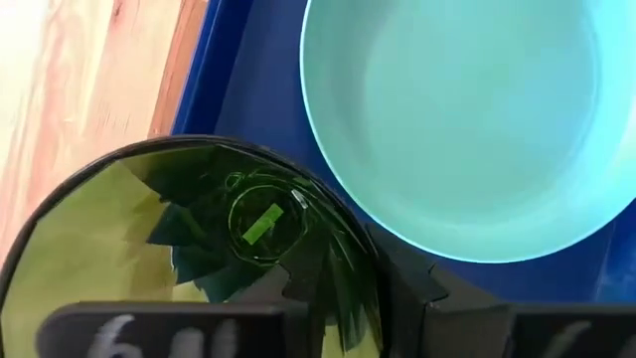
The tray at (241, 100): offset from the fingertips, in the hand frame? (Unit: centimetres) Roughly is fine. 7cm to the left, then 3cm up, then 14cm forward
